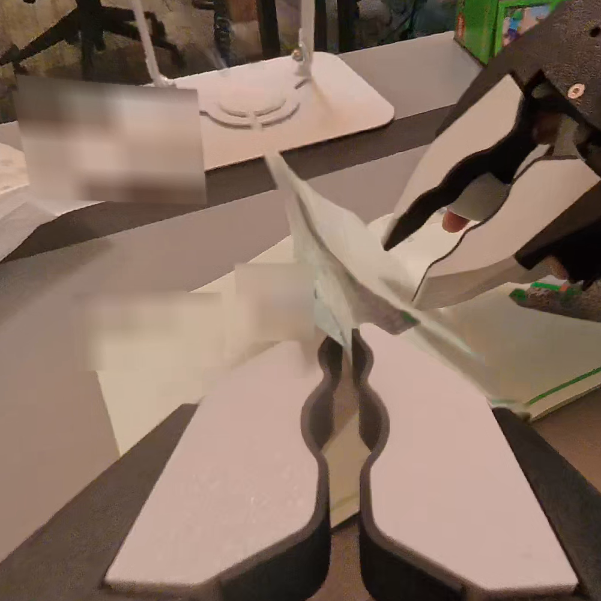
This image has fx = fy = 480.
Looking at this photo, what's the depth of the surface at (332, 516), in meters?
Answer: About 0.205 meters.
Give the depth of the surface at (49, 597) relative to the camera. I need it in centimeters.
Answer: About 6.0 centimeters.
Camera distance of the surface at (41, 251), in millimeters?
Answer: About 361 millimeters.
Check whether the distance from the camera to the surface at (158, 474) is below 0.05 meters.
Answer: No.
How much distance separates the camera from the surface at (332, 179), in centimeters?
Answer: About 39.4 centimeters.
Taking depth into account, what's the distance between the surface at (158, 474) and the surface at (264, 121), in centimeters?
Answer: About 41.1 centimeters.
